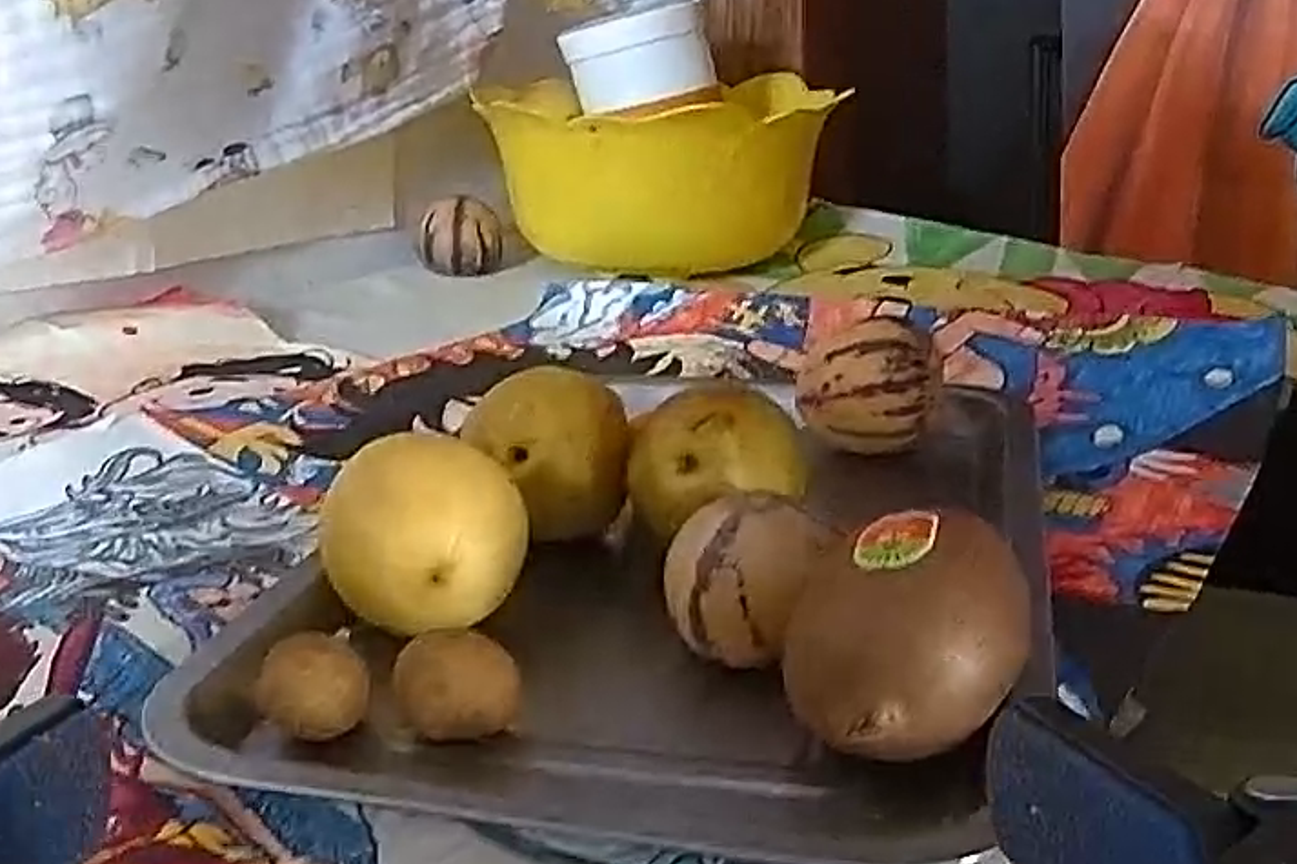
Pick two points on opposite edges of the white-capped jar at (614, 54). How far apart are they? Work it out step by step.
True size ~ 7.7 cm
Edge pixels: (567, 68), (701, 30)
Apparent size = sqrt((701 - 567)**2 + (68 - 30)**2) = 139 px
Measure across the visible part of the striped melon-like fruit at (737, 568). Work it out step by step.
True size ~ 4.4 cm
Edge pixels: (697, 656), (771, 496)
Apparent size = sqrt((771 - 697)**2 + (656 - 496)**2) = 176 px
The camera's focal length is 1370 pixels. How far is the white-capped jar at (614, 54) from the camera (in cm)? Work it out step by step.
Depth = focal length * true size / apparent size = 1370 * 7.7 / 139 = 75.9 cm
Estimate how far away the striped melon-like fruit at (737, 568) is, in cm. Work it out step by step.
Depth = focal length * true size / apparent size = 1370 * 4.4 / 176 = 34.3 cm
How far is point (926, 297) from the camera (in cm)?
71.8
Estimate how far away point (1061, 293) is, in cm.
70.1
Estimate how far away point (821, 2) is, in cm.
87.4
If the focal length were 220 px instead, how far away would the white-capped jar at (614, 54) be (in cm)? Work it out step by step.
Depth = focal length * true size / apparent size = 220 * 7.7 / 139 = 12.2 cm
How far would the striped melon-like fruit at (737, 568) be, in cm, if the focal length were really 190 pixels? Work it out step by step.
Depth = focal length * true size / apparent size = 190 * 4.4 / 176 = 4.8 cm
